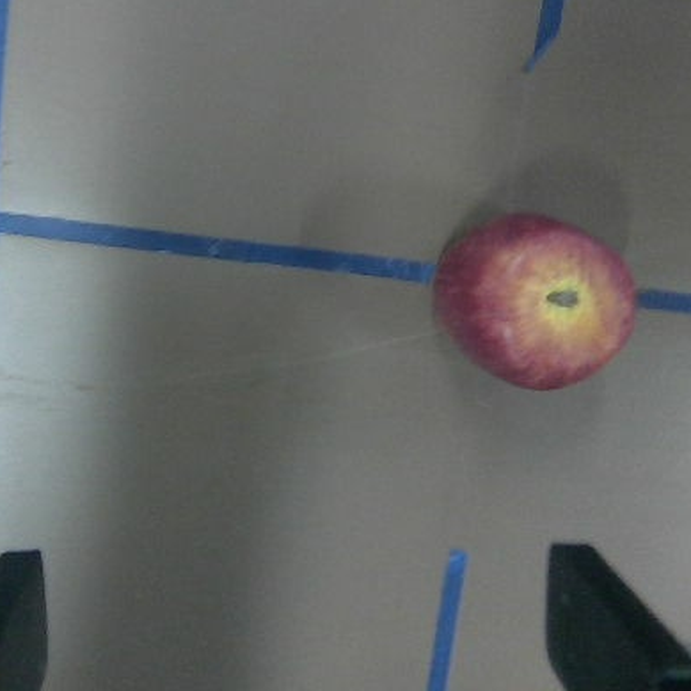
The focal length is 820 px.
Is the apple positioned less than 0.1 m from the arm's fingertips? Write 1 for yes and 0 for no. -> 0
